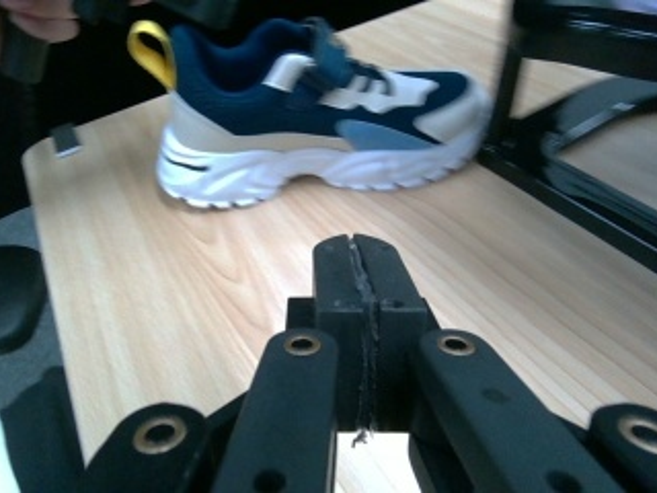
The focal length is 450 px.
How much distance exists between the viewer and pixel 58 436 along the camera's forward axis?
26.5 cm

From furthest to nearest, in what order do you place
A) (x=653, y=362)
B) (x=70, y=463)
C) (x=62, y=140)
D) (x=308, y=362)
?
(x=62, y=140) → (x=70, y=463) → (x=653, y=362) → (x=308, y=362)

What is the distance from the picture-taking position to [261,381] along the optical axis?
0.062 metres

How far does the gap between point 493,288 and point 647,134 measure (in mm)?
182

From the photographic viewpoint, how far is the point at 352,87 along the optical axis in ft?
0.847

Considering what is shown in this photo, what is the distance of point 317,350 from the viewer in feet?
0.229

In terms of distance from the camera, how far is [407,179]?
0.965 ft

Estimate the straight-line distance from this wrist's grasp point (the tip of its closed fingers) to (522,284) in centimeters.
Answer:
15.8

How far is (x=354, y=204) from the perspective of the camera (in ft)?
0.958

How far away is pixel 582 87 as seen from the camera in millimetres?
343

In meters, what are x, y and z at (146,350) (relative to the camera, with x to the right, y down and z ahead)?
(-0.095, 0.054, 0.229)

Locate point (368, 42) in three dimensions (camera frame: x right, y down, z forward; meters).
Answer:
(0.041, -0.211, 0.461)

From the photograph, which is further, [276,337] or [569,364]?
[569,364]

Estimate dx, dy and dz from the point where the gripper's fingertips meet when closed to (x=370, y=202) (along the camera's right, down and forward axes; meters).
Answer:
(0.022, -0.035, 0.179)

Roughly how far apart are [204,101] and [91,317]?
13.8cm

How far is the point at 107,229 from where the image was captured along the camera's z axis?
297mm

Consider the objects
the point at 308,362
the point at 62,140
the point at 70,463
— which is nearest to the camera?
the point at 308,362

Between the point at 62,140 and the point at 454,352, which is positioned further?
the point at 62,140

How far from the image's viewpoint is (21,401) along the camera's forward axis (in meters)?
0.296

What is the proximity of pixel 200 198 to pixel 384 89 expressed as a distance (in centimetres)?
13.7

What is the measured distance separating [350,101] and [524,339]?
159 mm

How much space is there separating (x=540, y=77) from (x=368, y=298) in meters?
0.377

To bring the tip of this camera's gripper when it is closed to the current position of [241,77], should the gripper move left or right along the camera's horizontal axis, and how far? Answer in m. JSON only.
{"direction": "left", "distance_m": 0.057}

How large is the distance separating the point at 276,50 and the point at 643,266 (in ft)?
0.773

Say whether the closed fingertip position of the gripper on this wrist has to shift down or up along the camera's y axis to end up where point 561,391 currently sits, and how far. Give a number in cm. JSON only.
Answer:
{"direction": "down", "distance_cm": 5.7}

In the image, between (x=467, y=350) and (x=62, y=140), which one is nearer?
(x=467, y=350)

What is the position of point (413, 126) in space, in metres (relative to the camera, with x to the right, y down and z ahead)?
(0.052, -0.074, 0.275)
